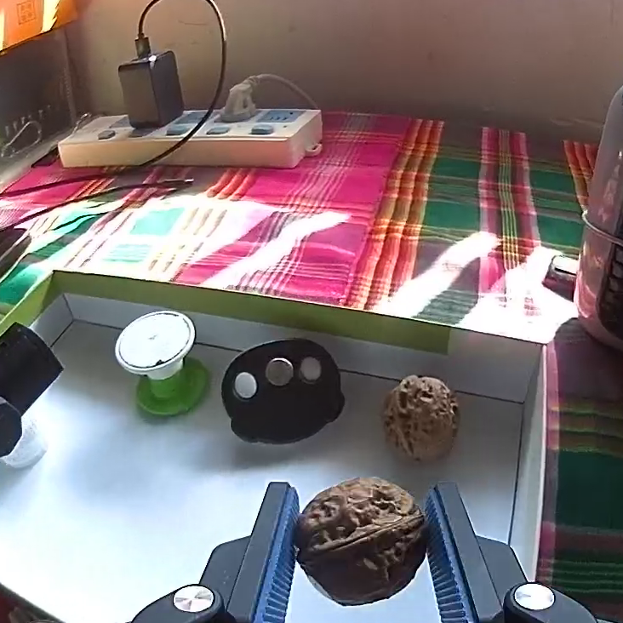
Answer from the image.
Input: If the green-and-white spool at 158,362 were nudged slightly to the right from the camera's view, would the green-and-white spool at 158,362 and the brown walnut at 361,550 end up closer together or further apart?
Output: closer together
Input: Which has less clearance from the photo's top edge, the brown walnut at 361,550 or the green-and-white spool at 158,362?
Output: the green-and-white spool
Input: Cutting a strip off one side of this photo to lose the green-and-white spool at 158,362 but keep the brown walnut at 361,550, which side should I cut, right or left?
Output: left
Input: Pulled directly away from the camera, would the brown walnut at 361,550 lead the way ahead of the green-and-white spool at 158,362?
Output: no
Input: If the photo were read like a map with north at the top, which of the brown walnut at 361,550 or the green-and-white spool at 158,362 would be further south?
Output: the brown walnut
